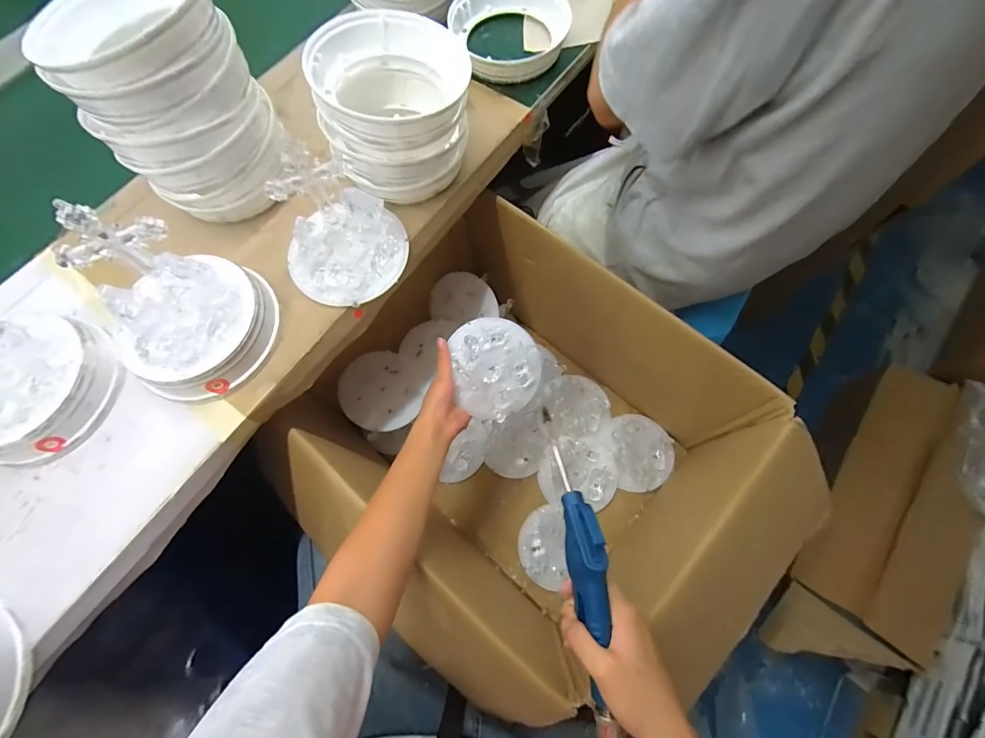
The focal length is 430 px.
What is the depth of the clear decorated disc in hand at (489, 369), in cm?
55.9
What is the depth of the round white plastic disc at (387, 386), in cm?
65.4
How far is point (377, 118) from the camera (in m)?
0.41
